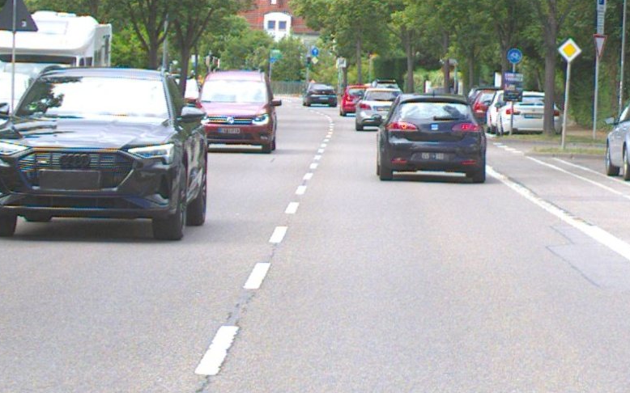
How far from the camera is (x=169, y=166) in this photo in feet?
88.0

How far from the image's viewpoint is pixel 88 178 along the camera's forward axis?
26.8 metres

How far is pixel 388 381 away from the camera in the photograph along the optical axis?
47.8ft

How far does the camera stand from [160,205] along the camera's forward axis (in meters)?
26.8

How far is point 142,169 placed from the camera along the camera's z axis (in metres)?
26.7

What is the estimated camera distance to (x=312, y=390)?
1401 cm

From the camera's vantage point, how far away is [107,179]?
87.8 ft

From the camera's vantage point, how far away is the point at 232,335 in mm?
16916
